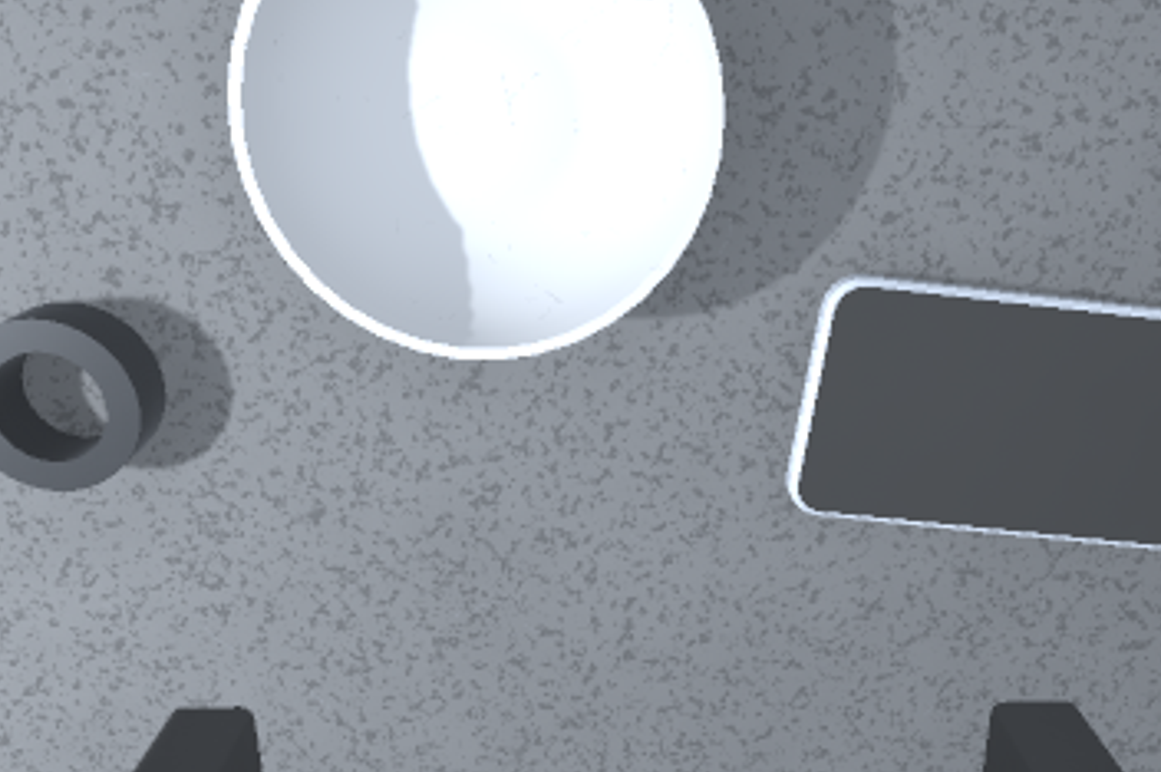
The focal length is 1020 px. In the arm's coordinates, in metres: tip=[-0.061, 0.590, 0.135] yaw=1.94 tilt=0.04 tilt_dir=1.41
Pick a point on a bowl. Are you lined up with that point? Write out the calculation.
Bowl: at (476, 100)
Going straight down, the gripper lands at: (587, 308)
Gap right in the image ≈ -0.028 m
Gap up in the image ≈ 0.058 m
Image right, in the arm's axes = (cos(yaw), sin(yaw)) = (cos(1.94), sin(1.94)) = (-0.361, 0.933)
Image up, in the arm's axes = (-sin(yaw), cos(yaw)) = (-0.933, -0.361)
Move = gap right · image right + gap up · image up = -0.028 · (-0.361, 0.933) + 0.058 · (-0.933, -0.361) = (-0.044, -0.047) m
Target = tip + move = (-0.061, 0.590) + (-0.044, -0.047) = (-0.105, 0.543) m
Distance to move = √((-0.044)² + (-0.047)²) = 0.064 m
Lined up (within 0.02 m)? 0.064 ≥ 0.02, so no
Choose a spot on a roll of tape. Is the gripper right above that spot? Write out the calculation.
Roll of tape: at (21, 423)
Going straight down, the gripper lands at: (587, 308)
Gap right in the image ≈ -0.163 m
Gap up in the image ≈ -0.027 m
Image right, in the arm's axes = (cos(yaw), sin(yaw)) = (cos(1.94), sin(1.94)) = (-0.361, 0.933)
Image up, in the arm's axes = (-sin(yaw), cos(yaw)) = (-0.933, -0.361)
Move = gap right · image right + gap up · image up = -0.163 · (-0.361, 0.933) + (-0.027) · (-0.933, -0.361) = (0.084, -0.142) m
Target = tip + move = (-0.061, 0.590) + (0.084, -0.142) = (0.023, 0.448) m
Distance to move = √(0.084² + (-0.142)²) = 0.165 m
Lined up (within 0.02 m)? 0.165 ≥ 0.02, so no
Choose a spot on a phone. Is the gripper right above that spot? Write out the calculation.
Phone: at (1057, 417)
Going straight down, the gripper lands at: (587, 308)
Gap right in the image ≈ 0.135 m
Gap up in the image ≈ -0.034 m
Image right, in the arm's axes = (cos(yaw), sin(yaw)) = (cos(1.94), sin(1.94)) = (-0.361, 0.933)
Image up, in the arm's axes = (-sin(yaw), cos(yaw)) = (-0.933, -0.361)
Move = gap right · image right + gap up · image up = 0.135 · (-0.361, 0.933) + (-0.034) · (-0.933, -0.361) = (-0.017, 0.138) m
Target = tip + move = (-0.061, 0.590) + (-0.017, 0.138) = (-0.078, 0.728) m
Distance to move = √((-0.017)² + 0.138²) = 0.139 m
Lined up (within 0.02 m)? 0.139 ≥ 0.02, so no
